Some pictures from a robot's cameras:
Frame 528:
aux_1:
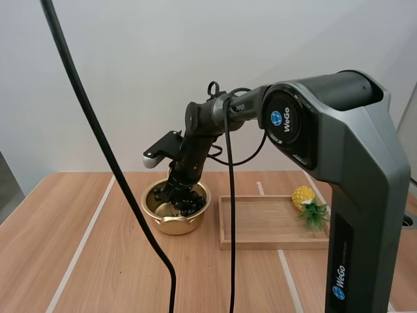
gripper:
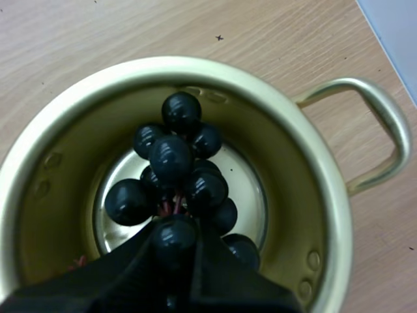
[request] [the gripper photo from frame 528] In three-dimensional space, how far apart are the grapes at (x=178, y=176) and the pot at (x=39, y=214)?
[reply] 8.0 cm.
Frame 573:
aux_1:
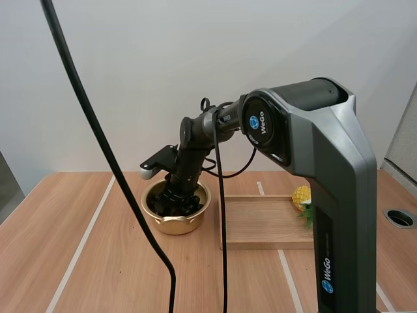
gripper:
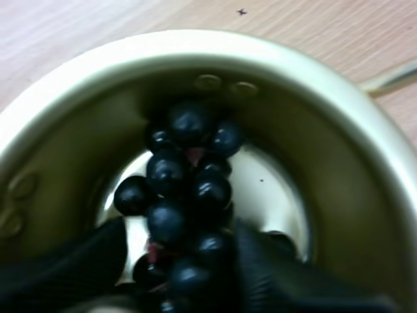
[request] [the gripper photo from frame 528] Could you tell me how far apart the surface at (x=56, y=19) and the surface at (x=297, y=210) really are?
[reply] 21.4 cm.
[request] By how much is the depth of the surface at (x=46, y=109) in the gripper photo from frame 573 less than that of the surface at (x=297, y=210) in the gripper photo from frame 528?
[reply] 5.5 cm.
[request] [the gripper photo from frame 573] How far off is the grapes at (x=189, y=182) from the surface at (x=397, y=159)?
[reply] 7.1 cm.
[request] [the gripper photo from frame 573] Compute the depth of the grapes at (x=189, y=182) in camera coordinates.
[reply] 10.4 cm.
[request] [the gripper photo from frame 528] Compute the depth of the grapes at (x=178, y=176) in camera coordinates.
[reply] 10.5 cm.
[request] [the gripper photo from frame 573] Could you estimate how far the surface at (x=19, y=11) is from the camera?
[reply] 15.3 cm.
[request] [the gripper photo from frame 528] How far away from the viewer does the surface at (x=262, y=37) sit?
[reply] 19.3 cm.
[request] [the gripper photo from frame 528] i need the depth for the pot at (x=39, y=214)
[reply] 12.7 cm.
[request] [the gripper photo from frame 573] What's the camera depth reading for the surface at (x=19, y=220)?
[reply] 9.9 cm.
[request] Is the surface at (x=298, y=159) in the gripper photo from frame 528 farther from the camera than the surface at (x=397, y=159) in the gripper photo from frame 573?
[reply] Yes.
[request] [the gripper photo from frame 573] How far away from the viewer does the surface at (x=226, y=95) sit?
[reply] 10.4 cm.
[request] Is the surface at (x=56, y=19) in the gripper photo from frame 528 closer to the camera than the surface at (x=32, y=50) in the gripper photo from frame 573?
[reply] No.
